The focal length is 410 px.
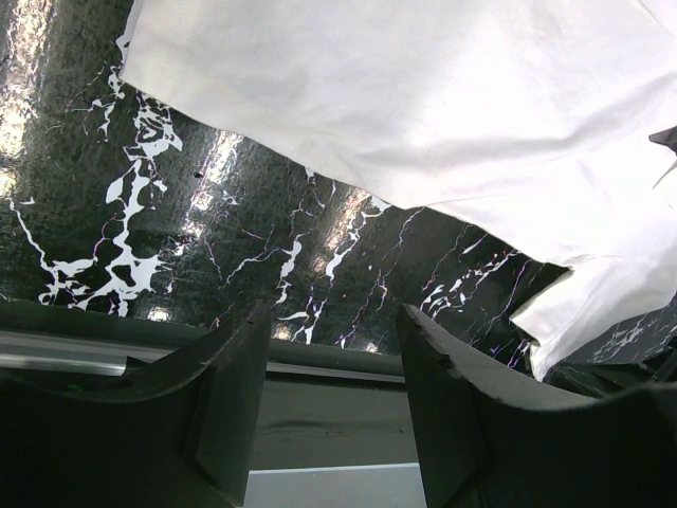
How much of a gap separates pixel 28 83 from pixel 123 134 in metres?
0.041

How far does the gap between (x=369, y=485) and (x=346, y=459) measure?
3.42 inches

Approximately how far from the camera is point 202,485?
3.10 inches

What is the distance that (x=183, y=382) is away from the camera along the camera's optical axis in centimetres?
7.3

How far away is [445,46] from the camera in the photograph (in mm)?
231

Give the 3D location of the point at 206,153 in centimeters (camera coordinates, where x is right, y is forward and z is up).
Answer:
(-7.3, 22.4, 5.7)

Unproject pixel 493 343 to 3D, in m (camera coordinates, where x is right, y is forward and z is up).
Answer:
(0.162, 0.435, -0.091)

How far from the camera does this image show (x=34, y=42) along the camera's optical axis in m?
0.173

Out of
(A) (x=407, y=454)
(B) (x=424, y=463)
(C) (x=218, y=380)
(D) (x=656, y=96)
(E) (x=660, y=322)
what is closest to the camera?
(C) (x=218, y=380)

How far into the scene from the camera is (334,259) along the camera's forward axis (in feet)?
0.974

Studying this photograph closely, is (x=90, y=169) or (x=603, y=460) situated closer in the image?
(x=603, y=460)

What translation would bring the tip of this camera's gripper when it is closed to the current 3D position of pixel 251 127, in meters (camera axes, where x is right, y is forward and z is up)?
(-0.046, 0.071, 0.089)

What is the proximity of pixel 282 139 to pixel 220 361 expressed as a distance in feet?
0.549

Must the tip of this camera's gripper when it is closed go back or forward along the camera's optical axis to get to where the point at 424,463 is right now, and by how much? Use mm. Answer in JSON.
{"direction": "back", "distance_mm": 40}

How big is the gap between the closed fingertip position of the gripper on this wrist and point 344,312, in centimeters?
18.3

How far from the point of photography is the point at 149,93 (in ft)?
0.632

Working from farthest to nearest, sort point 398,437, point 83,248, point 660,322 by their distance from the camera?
point 660,322
point 398,437
point 83,248

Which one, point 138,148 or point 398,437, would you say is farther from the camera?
point 398,437

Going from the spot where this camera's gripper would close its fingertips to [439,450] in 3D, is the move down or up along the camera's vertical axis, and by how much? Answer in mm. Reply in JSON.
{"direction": "down", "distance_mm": 24}

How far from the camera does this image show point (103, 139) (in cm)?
20.2

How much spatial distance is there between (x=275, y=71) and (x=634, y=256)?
1.364ft

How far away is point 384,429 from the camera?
448 mm

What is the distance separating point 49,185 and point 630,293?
557 millimetres

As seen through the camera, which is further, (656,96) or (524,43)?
(656,96)

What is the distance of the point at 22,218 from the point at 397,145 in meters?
0.209

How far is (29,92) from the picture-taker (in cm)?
18.2

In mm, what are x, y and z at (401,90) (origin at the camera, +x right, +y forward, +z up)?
(35, 237, 97)
